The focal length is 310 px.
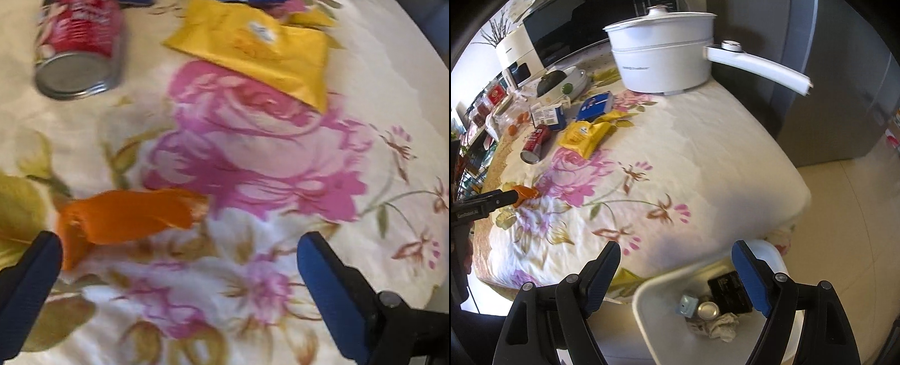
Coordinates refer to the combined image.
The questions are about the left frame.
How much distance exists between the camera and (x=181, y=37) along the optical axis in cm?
20.0

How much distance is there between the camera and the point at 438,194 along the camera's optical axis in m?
0.24

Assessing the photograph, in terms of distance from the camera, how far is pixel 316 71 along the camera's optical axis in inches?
8.26

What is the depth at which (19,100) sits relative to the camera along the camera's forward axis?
0.16 m

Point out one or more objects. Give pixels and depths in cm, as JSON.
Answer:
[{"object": "red can", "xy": [78, 35], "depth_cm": 13.7}, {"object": "yellow packet", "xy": [254, 49], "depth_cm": 21.2}, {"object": "orange peel", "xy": [131, 220], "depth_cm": 13.4}]

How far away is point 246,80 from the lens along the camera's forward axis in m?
0.21

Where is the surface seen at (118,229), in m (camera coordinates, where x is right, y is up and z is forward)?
(-0.047, -0.021, 0.131)

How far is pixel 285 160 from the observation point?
0.20 m

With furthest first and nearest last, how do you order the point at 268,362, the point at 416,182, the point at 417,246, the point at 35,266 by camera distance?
the point at 416,182
the point at 417,246
the point at 268,362
the point at 35,266

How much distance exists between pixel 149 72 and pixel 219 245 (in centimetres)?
12.2

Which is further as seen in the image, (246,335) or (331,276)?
(246,335)

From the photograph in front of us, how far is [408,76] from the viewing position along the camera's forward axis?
28.5 cm

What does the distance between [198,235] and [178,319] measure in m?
0.05

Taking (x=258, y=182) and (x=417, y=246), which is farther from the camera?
(x=417, y=246)

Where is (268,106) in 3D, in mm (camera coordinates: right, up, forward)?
(32, 53, 212)

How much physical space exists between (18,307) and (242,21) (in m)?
0.22

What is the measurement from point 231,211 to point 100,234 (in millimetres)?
81

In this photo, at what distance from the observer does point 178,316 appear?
158 millimetres
